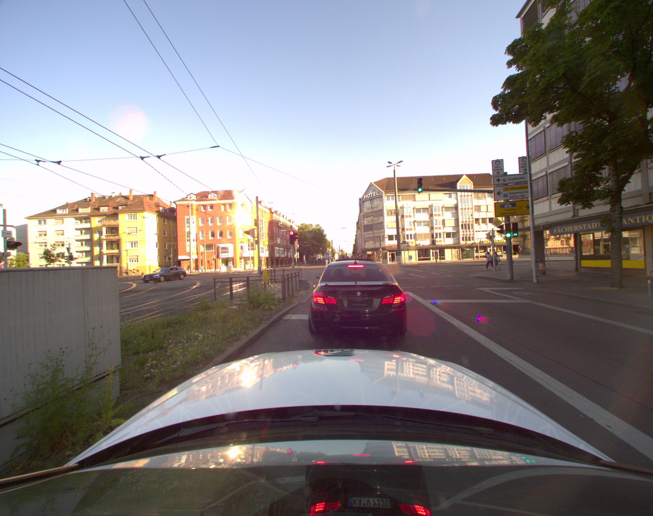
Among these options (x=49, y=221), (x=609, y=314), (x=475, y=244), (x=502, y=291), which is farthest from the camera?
(x=49, y=221)

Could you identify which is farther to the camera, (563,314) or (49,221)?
(49,221)

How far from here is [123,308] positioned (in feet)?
8.66

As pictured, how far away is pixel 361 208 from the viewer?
61609 mm

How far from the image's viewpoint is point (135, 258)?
57194 mm

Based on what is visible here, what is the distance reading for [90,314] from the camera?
91.5 inches

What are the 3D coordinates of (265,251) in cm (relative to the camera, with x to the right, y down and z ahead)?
(-1829, -145, 6853)

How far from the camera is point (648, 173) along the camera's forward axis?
36.9 ft

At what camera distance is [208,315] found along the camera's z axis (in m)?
6.63

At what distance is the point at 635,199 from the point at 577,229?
2.35m

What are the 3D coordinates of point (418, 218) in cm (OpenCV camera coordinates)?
(2049, -873, 5707)

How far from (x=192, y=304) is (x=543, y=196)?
23.0m

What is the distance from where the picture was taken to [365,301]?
4.02 meters

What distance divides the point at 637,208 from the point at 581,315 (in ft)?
28.4

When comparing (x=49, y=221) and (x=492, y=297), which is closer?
(x=492, y=297)

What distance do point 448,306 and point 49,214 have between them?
9201cm

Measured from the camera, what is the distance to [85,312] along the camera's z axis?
228 cm

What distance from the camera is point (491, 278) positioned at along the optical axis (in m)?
14.8

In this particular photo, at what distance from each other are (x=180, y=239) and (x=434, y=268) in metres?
56.8

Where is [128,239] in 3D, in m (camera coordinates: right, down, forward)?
(-47.38, -3.97, 57.06)

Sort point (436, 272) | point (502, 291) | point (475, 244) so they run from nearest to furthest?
point (502, 291), point (436, 272), point (475, 244)

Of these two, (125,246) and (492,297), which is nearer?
(492,297)

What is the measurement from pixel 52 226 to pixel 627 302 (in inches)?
3681
